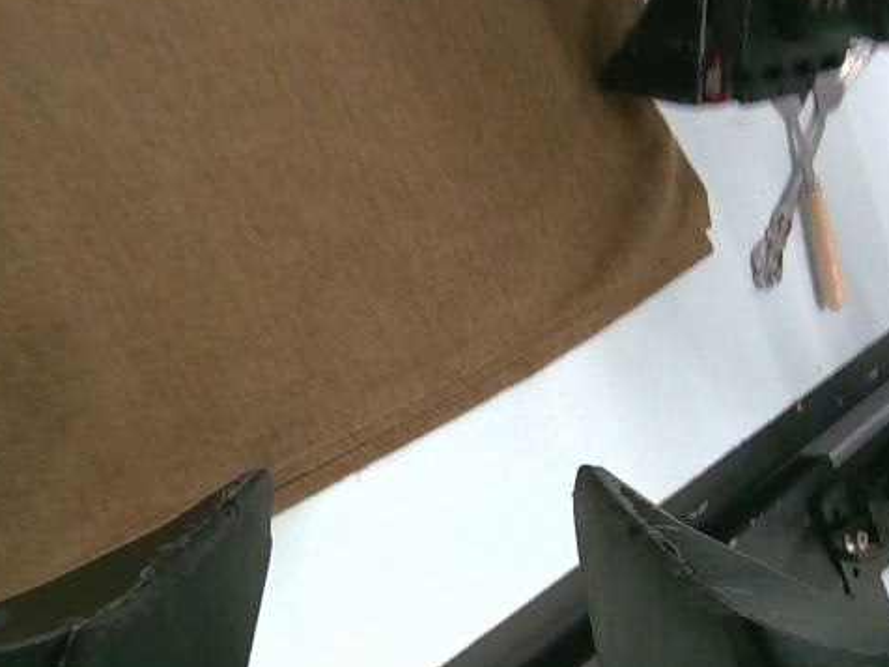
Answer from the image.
The brown cloth seen at <189, 213> within 4 inches of the fingers' ends? Reply YES or NO. Answer: NO
The tan handle seen at <828, 271> within 8.1 inches of the fingers' ends? Reply YES or NO. Answer: NO
